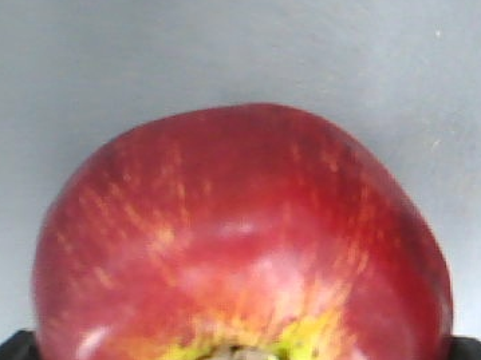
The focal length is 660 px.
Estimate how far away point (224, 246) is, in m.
0.089
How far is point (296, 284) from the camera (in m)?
0.090
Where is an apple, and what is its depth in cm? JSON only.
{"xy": [243, 301], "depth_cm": 8.9}
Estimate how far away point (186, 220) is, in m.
0.091
